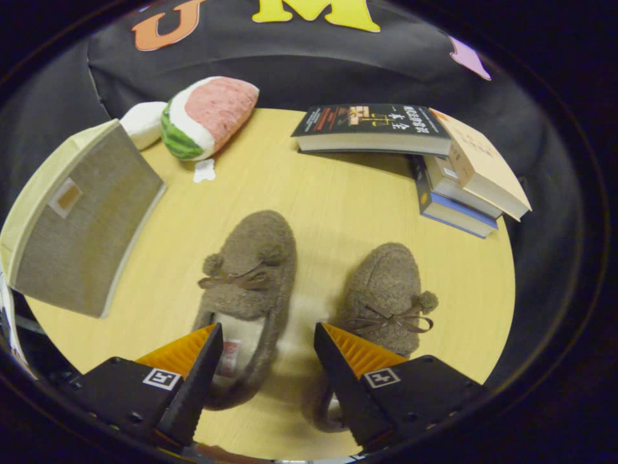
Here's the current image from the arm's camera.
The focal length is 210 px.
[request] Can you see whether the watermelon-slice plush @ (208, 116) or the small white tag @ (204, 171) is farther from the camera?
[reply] The small white tag
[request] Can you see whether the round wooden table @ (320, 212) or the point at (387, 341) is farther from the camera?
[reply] The round wooden table @ (320, 212)
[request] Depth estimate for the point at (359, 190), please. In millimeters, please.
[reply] About 308 millimeters
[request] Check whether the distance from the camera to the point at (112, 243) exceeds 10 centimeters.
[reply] Yes
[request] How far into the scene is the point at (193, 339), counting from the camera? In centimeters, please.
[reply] About 10.0 centimeters
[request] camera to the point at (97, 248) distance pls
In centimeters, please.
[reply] About 15.2 centimeters
